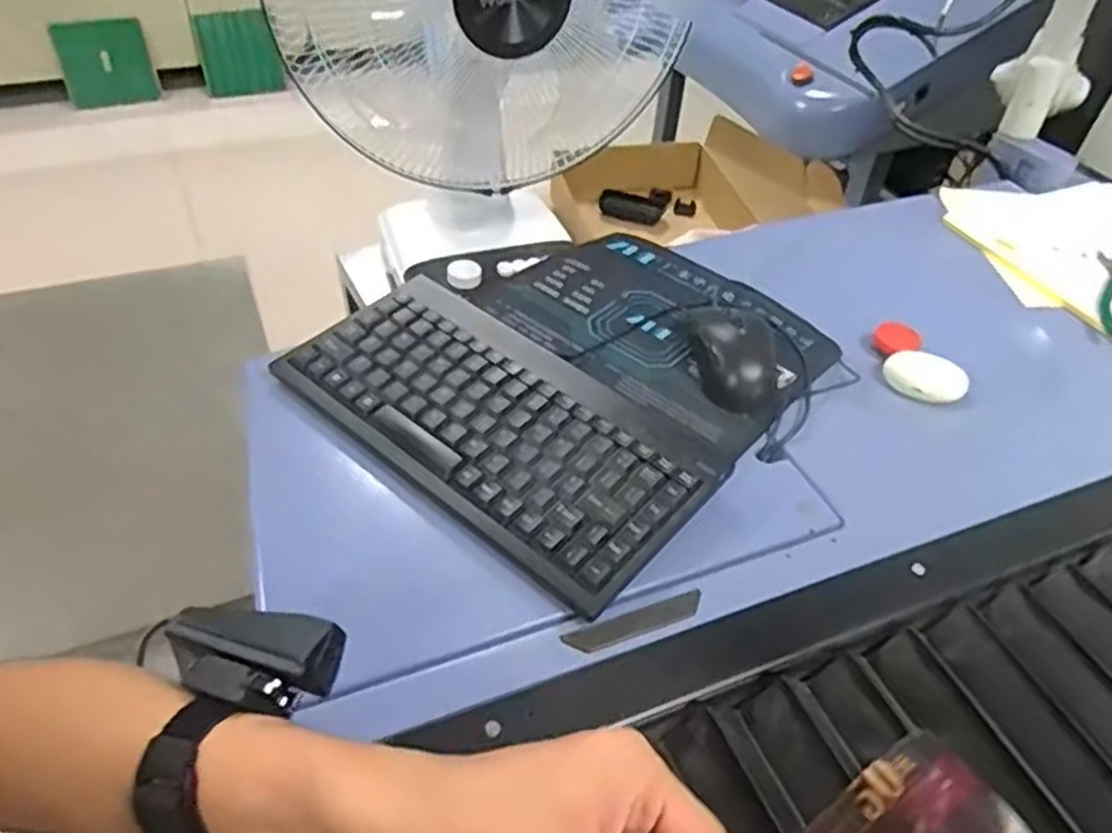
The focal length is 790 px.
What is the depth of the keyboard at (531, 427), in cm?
53.6
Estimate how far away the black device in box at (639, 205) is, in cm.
135.2
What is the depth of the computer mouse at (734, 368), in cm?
60.9
